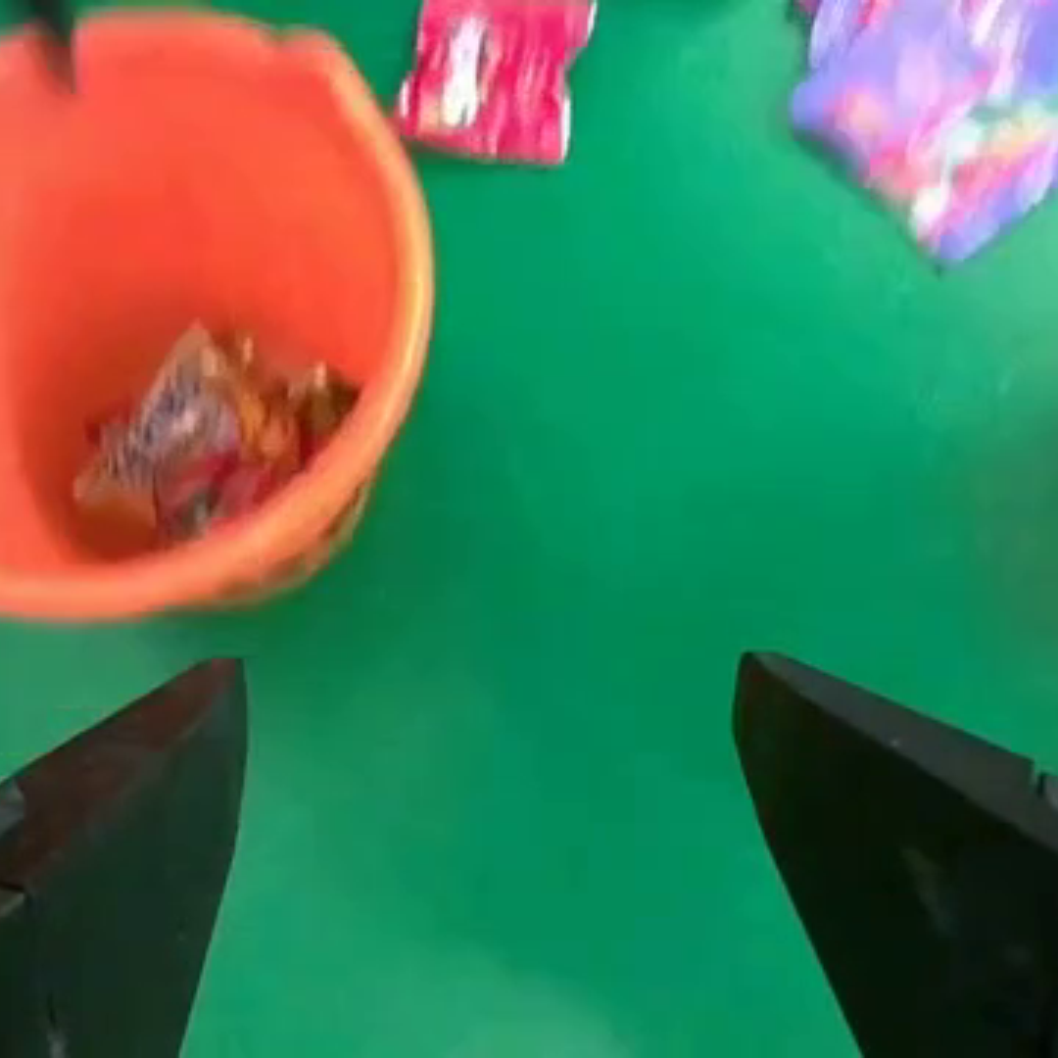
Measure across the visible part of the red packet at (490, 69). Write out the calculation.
True size ≈ 6.6 cm
Edges: (417, 54), (567, 86)
Size in pixels = √((567 - 417)² + (86 - 54)²) = 153 px
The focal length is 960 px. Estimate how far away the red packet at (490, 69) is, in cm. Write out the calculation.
Distance from the camera = focal length × true size / size in pixels = 960 × 6.6 / 153 = 41.4 cm
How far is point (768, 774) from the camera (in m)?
0.10
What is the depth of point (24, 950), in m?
0.06
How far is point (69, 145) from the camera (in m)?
0.29
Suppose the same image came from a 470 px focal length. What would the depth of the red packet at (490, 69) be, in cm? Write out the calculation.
Distance from the camera = focal length × true size / size in pixels = 470 × 6.6 / 153 = 20.3 cm
